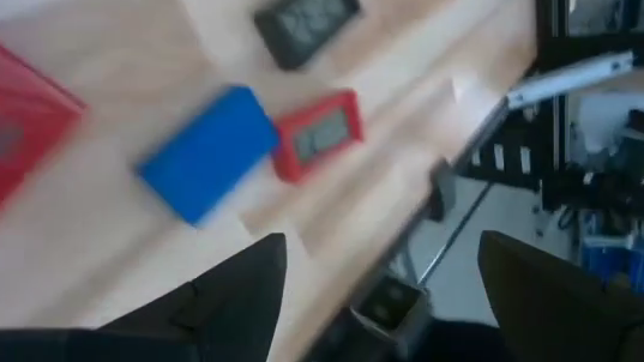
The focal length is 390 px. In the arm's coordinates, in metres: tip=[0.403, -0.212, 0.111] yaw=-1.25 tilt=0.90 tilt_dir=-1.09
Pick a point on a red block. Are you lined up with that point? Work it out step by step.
Red block: pixel (2, 118)
Going straight down, the gripper lands at: (194, 193)
Error right in the picture ≈ -0.061 m
Error up in the picture ≈ 0.036 m
Picture right, in the arm's axes = (cos(yaw), sin(yaw)) = (cos(-1.25), sin(-1.25)) = (0.315, -0.949)
Picture up, in the arm's axes = (-sin(yaw), cos(yaw)) = (0.949, 0.315)
Move = error right × picture right + error up × picture up = -0.061 × (0.315, -0.949) + 0.036 × (0.949, 0.315) = (0.015, 0.069) m
New position = tip + move = (0.403, -0.212) + (0.015, 0.069) = (0.418, -0.143) m
Length of the move = √(0.015² + 0.069²) = 0.071 m
Lined up (within 0.02 m)? 0.071 ≥ 0.02, so no
